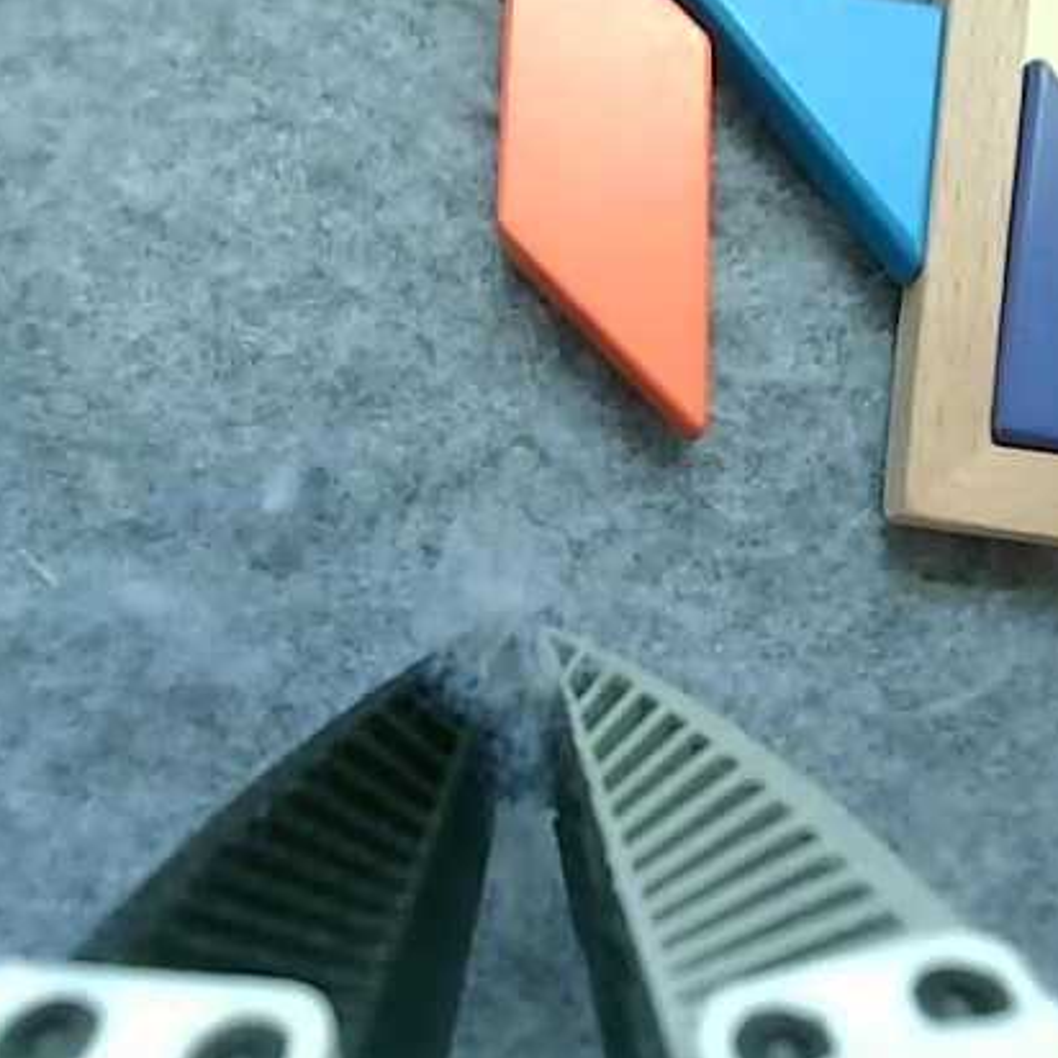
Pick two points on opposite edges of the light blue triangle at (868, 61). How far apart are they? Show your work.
Physical span ≈ 2.4 cm
Endpoints: (782, 134), (934, 7)
Span in the image = √((934 - 782)² + (134 - 7)²) = 198 px
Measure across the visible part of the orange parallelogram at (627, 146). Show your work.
Physical span ≈ 2.4 cm
Endpoints: (502, 145), (710, 147)
Span in the image = √((710 - 502)² + (147 - 145)²) = 208 px
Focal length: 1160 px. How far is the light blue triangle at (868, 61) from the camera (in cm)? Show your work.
Distance = focal length · physical span / span in the image = 1160 · 2.4 / 198 = 14.1 cm
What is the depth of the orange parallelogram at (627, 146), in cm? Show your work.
Distance = focal length · physical span / span in the image = 1160 · 2.4 / 208 = 13.4 cm
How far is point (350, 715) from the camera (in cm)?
11.4
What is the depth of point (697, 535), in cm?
13.9
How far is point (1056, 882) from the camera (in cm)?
13.5
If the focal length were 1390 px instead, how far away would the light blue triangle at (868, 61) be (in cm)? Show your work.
Distance = focal length · physical span / span in the image = 1390 · 2.4 / 198 = 16.8 cm
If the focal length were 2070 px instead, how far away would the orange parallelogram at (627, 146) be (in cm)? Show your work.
Distance = focal length · physical span / span in the image = 2070 · 2.4 / 208 = 23.9 cm
